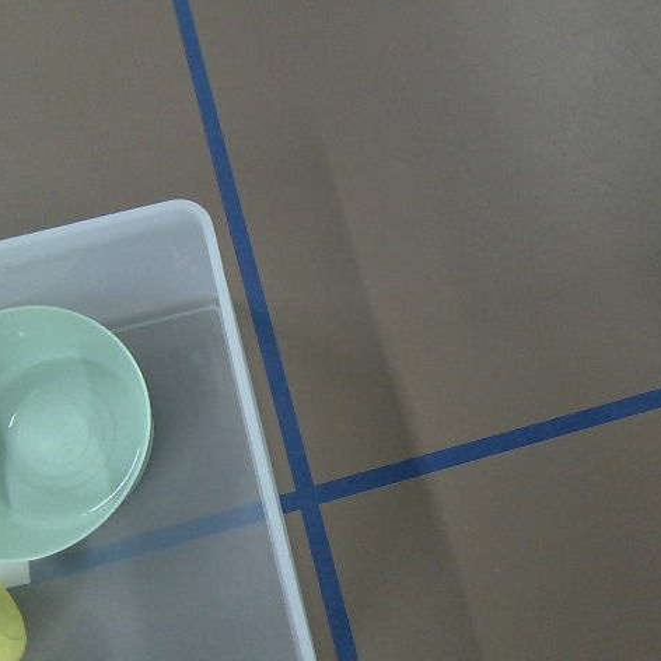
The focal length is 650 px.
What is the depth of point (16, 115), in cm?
40.0
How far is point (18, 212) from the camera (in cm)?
38.5
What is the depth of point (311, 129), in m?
0.40
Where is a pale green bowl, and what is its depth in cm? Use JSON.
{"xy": [30, 405], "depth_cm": 35.3}
